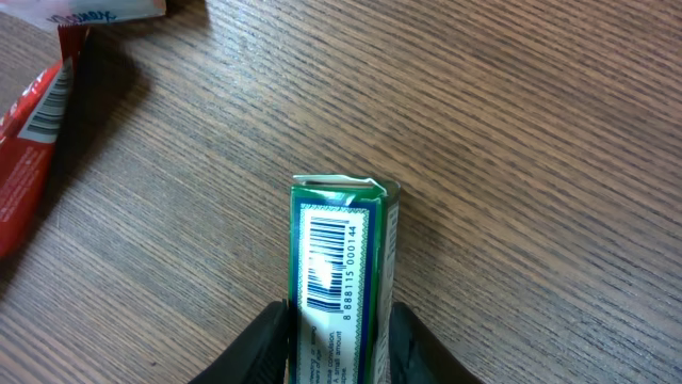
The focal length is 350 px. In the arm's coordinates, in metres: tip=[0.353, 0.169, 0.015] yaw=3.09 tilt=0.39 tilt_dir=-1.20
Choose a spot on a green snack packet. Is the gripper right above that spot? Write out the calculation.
Green snack packet: pixel (344, 206)
Going straight down, the gripper lands at: (336, 318)
Error right in the image ≈ 0.004 m
Error up in the image ≈ 0.032 m
Image right, in the arm's axes = (cos(yaw), sin(yaw)) = (cos(3.09), sin(3.09)) = (-0.999, 0.052)
Image up, in the arm's axes = (-sin(yaw), cos(yaw)) = (-0.052, -0.999)
Move = error right * image right + error up * image up = 0.004 * (-0.999, 0.052) + 0.032 * (-0.052, -0.999) = (-0.006, -0.032) m
New position = tip + move = (0.353, 0.169) + (-0.006, -0.032) = (0.347, 0.137) m
Distance to move = sqrt((-0.006)^2 + (-0.032)^2) = 0.033 m
Lined up (within 0.02 m)? 0.033 >= 0.02, so no
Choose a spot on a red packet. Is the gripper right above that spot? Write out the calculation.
Red packet: pixel (32, 121)
Going straight down, the gripper lands at: (336, 318)
Error right in the image ≈ -0.107 m
Error up in the image ≈ 0.057 m
Image right, in the arm's axes = (cos(yaw), sin(yaw)) = (cos(3.09), sin(3.09)) = (-0.999, 0.052)
Image up, in the arm's axes = (-sin(yaw), cos(yaw)) = (-0.052, -0.999)
Move = error right * image right + error up * image up = -0.107 * (-0.999, 0.052) + 0.057 * (-0.052, -0.999) = (0.104, -0.063) m
New position = tip + move = (0.353, 0.169) + (0.104, -0.063) = (0.457, 0.106) m
Distance to move = sqrt(0.104^2 + (-0.063)^2) = 0.122 m
Lined up (within 0.02 m)? 0.122 >= 0.02, so no
